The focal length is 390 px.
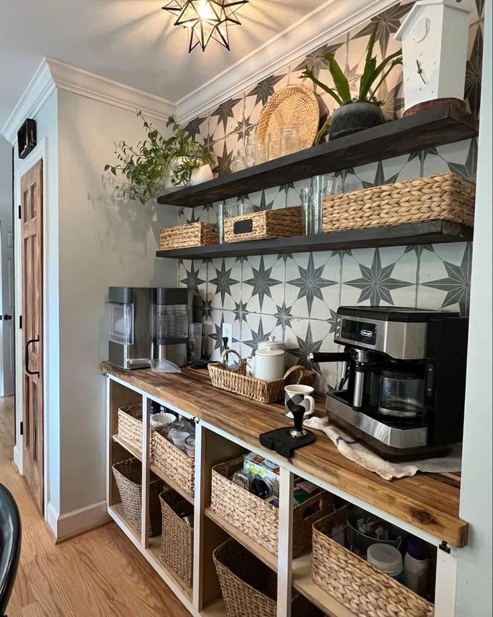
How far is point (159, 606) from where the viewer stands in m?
1.72

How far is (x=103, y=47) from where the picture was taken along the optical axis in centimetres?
181

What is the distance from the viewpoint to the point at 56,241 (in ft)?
6.74

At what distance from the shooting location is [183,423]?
193 cm

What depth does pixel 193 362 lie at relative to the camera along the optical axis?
86.8 inches

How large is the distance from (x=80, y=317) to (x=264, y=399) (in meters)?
1.18

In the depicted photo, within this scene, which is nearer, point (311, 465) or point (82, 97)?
point (311, 465)

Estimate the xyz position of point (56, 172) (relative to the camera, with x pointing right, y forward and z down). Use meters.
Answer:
(-0.99, 2.04, -0.71)

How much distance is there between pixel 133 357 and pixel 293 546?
1.22 meters

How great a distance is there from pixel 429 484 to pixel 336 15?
165cm

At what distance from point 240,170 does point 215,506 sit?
137cm

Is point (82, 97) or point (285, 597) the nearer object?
point (285, 597)

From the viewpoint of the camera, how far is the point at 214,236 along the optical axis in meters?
1.97

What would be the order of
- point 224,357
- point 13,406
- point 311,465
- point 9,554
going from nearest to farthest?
1. point 9,554
2. point 311,465
3. point 224,357
4. point 13,406

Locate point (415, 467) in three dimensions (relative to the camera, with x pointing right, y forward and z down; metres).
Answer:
(0.42, 0.98, 0.40)

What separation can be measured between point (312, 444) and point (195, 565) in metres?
0.81

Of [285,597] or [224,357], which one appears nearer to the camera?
[285,597]

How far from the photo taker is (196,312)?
235cm

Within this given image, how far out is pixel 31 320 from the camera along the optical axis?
8.32ft

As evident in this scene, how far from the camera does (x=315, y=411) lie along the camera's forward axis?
1443 millimetres

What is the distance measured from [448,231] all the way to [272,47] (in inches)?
50.4

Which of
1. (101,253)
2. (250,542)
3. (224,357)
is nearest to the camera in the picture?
(250,542)

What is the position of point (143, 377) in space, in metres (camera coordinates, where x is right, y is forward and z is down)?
(-0.51, 1.94, 0.34)
